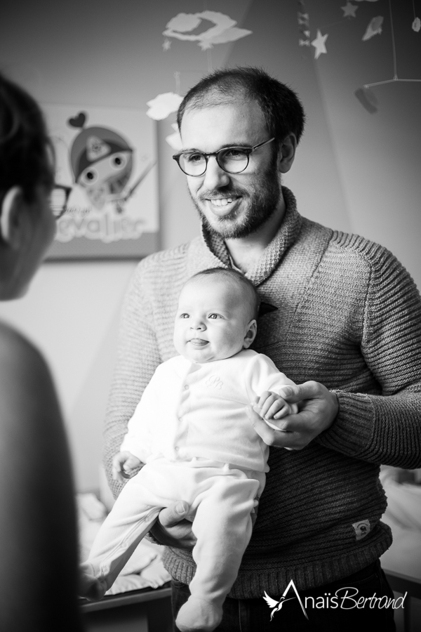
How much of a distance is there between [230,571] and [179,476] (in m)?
0.19

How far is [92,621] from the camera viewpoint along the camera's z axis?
192cm

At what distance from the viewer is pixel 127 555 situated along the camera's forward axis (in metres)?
1.09

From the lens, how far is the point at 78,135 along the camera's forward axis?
2572 mm

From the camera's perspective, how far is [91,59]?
8.50 feet

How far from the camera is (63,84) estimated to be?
2.55 metres

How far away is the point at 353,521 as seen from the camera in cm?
122

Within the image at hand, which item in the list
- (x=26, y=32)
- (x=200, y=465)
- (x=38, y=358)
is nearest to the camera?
(x=38, y=358)

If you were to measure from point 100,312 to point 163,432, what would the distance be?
1.60 m

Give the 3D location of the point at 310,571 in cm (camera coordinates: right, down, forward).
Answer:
(21, 53, 120)

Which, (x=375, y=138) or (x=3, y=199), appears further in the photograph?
(x=375, y=138)

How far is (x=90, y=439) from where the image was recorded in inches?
106

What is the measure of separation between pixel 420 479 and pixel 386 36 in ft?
6.94

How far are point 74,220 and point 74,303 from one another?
0.38 meters

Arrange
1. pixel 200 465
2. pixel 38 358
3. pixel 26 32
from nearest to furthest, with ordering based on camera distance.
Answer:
pixel 38 358, pixel 200 465, pixel 26 32

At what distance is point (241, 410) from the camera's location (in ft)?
3.71

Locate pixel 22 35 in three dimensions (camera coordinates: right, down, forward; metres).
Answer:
(-0.80, -1.19, 2.47)

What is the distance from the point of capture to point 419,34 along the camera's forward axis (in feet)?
9.33

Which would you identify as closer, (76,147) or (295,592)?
(295,592)

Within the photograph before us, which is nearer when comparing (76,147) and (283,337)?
(283,337)

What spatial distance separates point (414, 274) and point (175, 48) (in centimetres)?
158

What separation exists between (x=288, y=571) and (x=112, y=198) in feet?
6.23

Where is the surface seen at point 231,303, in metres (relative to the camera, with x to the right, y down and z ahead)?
(0.04, -0.03, 1.18)
